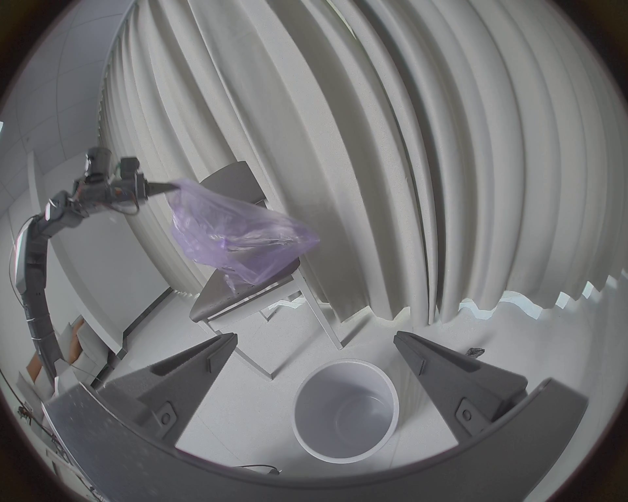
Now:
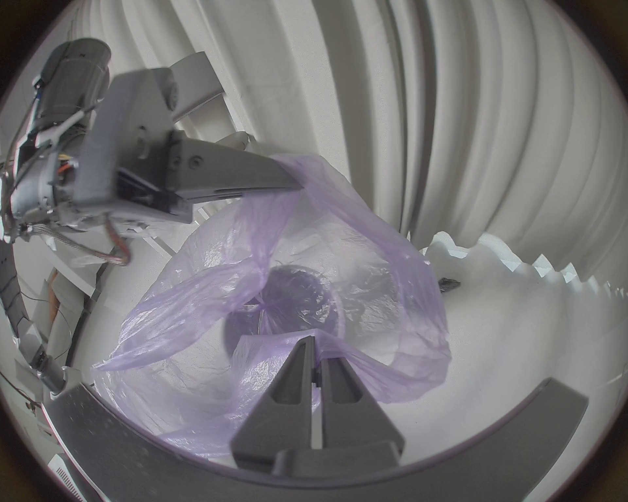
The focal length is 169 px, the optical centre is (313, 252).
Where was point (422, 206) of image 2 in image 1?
[444, 288]
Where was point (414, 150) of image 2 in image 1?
[433, 252]
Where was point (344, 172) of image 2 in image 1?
[378, 270]
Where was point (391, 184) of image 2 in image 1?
[417, 278]
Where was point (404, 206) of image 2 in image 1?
[430, 291]
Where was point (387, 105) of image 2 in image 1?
[409, 223]
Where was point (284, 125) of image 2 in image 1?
[324, 234]
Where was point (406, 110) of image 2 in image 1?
[423, 223]
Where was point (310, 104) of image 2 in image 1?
[345, 217]
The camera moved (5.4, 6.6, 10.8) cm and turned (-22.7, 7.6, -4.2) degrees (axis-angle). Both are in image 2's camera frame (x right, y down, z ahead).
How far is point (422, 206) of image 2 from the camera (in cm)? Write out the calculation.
In image 1: (444, 288)
Lens distortion: too large to triangulate
Depth ≈ 36.1 cm
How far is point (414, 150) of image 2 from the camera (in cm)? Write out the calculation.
In image 1: (433, 252)
Lens distortion: too large to triangulate
Depth ≈ 26.4 cm
